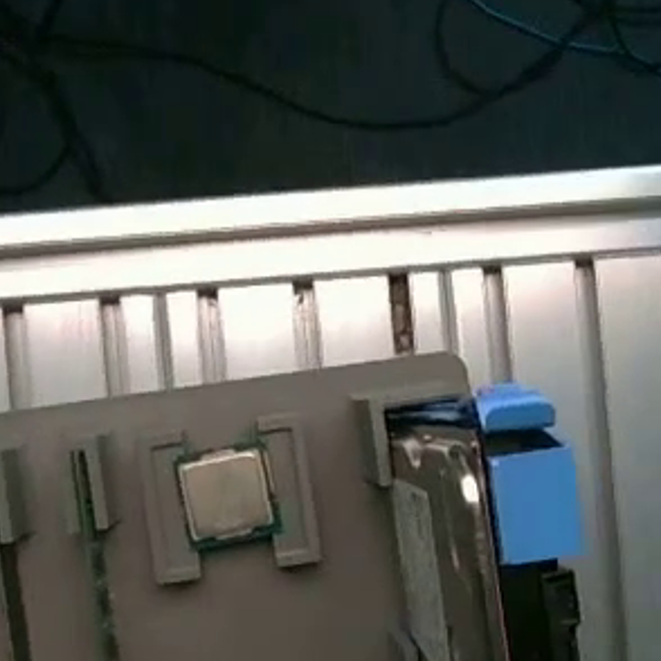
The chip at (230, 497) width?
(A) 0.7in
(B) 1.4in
(B) 1.4in
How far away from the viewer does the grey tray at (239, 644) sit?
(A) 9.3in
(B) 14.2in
(B) 14.2in
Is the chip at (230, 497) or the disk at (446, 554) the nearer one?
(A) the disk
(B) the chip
(A) the disk
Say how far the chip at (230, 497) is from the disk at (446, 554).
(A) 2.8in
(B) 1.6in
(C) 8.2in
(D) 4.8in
(D) 4.8in
